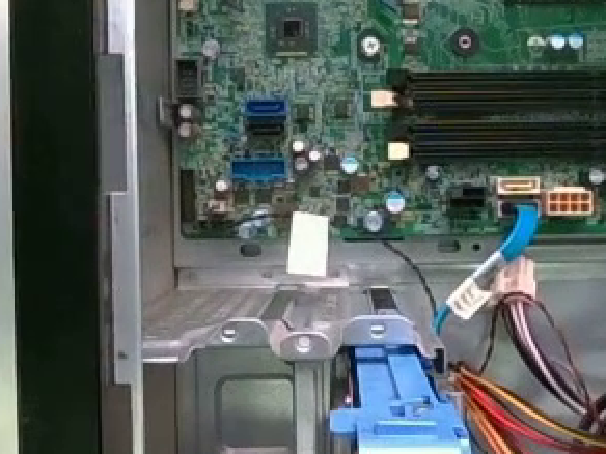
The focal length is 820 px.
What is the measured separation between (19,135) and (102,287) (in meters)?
0.039

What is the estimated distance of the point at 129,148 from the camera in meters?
0.192

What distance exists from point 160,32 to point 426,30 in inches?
4.21

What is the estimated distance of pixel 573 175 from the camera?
0.329 metres

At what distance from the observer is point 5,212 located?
0.364 m

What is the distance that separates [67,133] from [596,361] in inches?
9.92

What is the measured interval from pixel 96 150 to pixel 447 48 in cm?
18.8

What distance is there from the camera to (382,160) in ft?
1.100

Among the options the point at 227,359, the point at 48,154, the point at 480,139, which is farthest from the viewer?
the point at 227,359

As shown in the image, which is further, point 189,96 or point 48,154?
point 189,96

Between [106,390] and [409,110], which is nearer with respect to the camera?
[106,390]

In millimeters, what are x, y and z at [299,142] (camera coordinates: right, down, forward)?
(-1, -34, 327)

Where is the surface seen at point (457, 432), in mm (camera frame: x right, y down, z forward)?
(26, 35, 140)

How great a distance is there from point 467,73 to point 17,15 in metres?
0.193

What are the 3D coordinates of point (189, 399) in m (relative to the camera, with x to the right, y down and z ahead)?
(-0.048, 0.074, 0.360)

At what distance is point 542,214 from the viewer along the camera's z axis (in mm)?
331

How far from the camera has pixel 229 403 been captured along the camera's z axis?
1.180 ft

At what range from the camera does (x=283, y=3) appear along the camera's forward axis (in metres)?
0.334

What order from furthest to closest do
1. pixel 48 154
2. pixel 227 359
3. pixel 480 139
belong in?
pixel 227 359 > pixel 480 139 > pixel 48 154

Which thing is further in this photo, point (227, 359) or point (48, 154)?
point (227, 359)

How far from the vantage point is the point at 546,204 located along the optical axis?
1.059ft

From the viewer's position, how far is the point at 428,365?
0.621 feet

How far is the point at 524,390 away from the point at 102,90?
229 mm
